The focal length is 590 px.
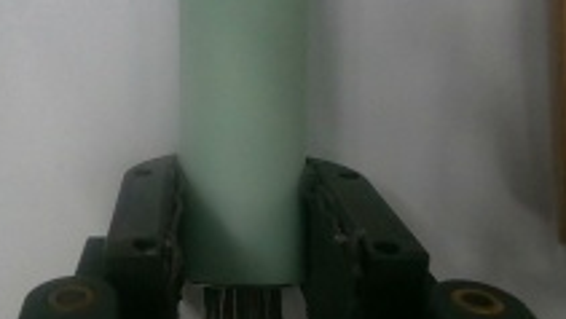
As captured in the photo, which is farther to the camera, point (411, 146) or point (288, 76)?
point (411, 146)

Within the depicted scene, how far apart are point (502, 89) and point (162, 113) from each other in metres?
0.067

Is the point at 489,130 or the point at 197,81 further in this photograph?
the point at 489,130

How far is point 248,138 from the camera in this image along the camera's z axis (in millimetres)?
90

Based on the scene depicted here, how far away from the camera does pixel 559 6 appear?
4.23 inches

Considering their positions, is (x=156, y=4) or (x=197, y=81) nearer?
(x=197, y=81)

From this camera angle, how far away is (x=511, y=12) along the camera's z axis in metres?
0.124

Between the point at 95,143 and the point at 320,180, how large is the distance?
4.8 centimetres

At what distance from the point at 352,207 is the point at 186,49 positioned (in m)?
0.036

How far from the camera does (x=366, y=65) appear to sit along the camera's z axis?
12.0 centimetres

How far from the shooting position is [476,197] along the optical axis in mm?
121

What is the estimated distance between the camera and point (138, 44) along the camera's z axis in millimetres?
116

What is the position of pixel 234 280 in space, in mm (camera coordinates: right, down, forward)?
(-8, 19, 89)

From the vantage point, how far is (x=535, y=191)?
12.2cm

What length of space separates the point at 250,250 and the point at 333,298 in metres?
0.016

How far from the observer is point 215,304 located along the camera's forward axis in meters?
0.092

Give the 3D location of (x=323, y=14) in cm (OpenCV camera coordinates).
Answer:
(0.7, -2.9, 12.0)

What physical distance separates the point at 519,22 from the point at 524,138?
0.023 meters

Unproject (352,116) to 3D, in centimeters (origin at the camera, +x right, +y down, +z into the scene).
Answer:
(1.3, -0.8, 11.9)

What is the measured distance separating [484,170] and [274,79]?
52 millimetres

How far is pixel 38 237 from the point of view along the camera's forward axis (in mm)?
111
